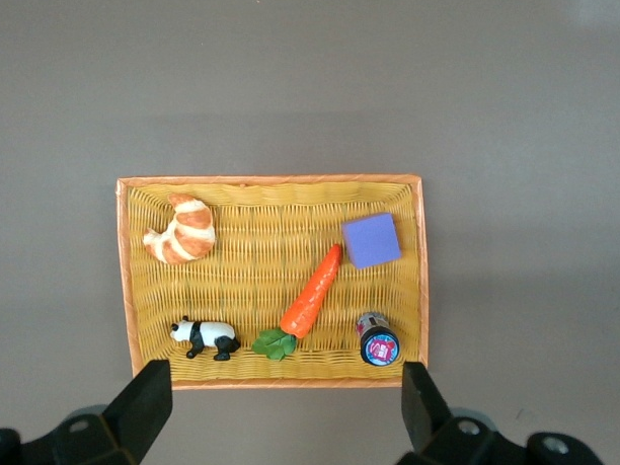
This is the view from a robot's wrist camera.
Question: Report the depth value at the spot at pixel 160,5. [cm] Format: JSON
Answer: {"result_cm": 54.6}

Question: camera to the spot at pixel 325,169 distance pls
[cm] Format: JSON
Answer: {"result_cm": 56.6}

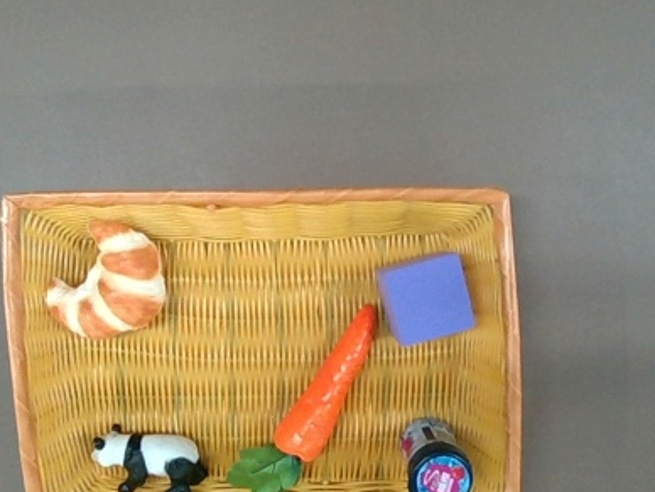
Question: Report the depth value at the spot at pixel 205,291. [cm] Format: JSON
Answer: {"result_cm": 56.6}

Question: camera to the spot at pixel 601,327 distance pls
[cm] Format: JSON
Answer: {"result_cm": 57.6}

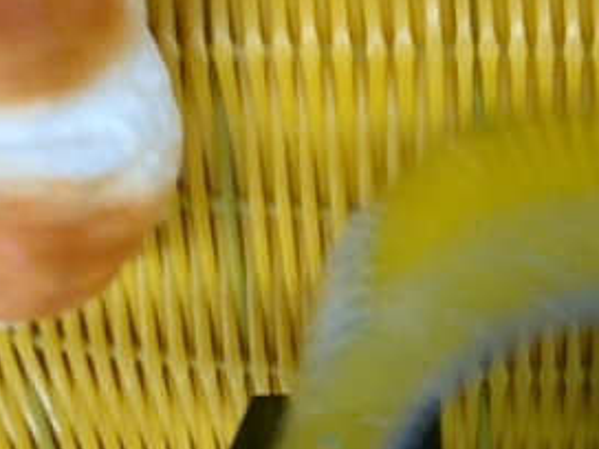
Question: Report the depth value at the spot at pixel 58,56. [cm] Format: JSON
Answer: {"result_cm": 11.9}

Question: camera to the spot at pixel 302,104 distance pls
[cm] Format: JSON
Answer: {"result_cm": 16.1}

